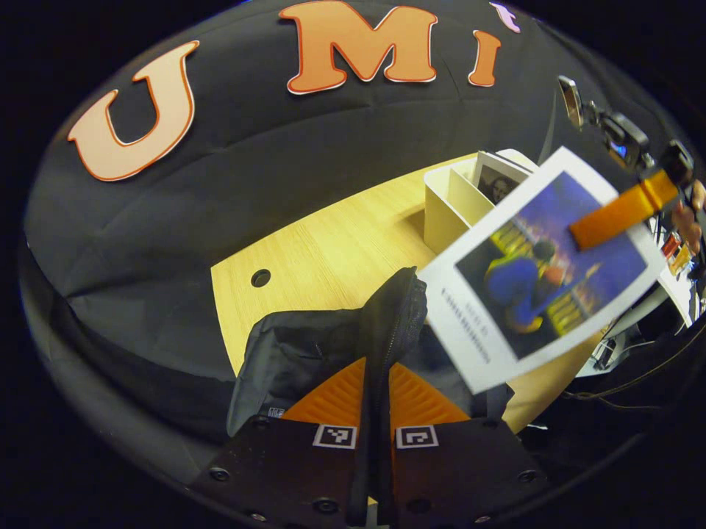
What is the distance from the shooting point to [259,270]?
0.598 meters

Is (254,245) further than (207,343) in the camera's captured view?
Yes

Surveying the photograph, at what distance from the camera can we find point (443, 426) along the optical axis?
0.198 ft

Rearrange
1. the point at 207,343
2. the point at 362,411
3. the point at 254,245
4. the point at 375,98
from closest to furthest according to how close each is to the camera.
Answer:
the point at 362,411 < the point at 375,98 < the point at 207,343 < the point at 254,245

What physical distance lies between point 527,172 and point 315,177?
1.626 feet

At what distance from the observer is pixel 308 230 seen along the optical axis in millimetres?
656

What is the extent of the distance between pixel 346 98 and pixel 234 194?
359 millimetres

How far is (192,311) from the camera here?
60.1 cm

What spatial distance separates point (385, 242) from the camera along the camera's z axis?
23.26 inches

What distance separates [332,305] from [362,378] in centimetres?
39.5

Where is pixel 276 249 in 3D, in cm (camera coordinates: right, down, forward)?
(-21.5, -4.8, 63.2)

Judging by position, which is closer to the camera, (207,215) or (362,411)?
(362,411)

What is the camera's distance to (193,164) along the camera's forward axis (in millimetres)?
363

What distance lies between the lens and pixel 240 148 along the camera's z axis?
1.305ft

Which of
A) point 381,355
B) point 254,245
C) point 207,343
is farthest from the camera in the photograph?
point 254,245

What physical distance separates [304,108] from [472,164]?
1.358 feet

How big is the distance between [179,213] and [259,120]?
0.976ft

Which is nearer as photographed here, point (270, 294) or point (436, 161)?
point (270, 294)

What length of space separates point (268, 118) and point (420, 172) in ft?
1.799

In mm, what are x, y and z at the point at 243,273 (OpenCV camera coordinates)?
(-301, 27, 598)

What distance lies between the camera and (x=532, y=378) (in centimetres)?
31.4

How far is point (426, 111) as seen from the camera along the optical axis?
0.514 meters

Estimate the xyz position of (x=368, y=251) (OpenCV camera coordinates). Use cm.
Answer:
(3.9, -3.6, 58.0)
